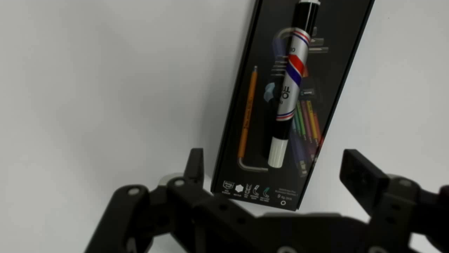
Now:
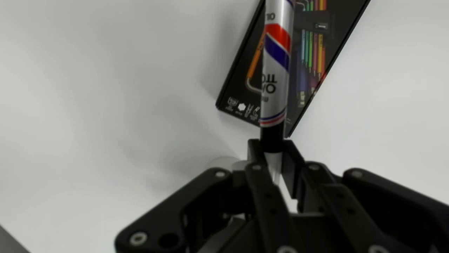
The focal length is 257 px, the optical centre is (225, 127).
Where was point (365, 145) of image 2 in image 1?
hidden
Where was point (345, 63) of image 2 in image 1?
[341, 119]
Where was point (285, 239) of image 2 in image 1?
on the gripper
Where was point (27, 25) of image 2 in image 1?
out of view
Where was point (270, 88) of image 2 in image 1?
moved
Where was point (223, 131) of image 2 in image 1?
hidden
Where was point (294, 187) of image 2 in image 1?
on the gripper
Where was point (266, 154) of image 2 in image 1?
moved
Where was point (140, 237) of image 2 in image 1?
on the gripper
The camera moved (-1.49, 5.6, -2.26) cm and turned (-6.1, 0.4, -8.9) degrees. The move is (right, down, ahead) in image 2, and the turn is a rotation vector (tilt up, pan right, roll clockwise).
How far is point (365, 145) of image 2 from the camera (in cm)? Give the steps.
Same point in image 1: hidden, so can't triangulate
Estimated depth ≈ 34.0 cm
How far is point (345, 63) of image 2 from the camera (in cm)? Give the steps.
Same point in image 1: (341, 119)
Lens distortion: small
With the camera's turn undone = (341, 119) rotated by (6.1, -0.4, 8.9) degrees = (341, 110)
Parallax in y = 110 - 63 = 47 px
Pixels from centre = 110 - 127 = -17 px
Depth = (focal length * move down - pixels from centre * move ahead) / parallax = (257 * 5.6 - (-17) * (-2.26)) / 47 = (1439.2 - 38.42) / 47 = 1400.78 / 47 = 29.8 cm
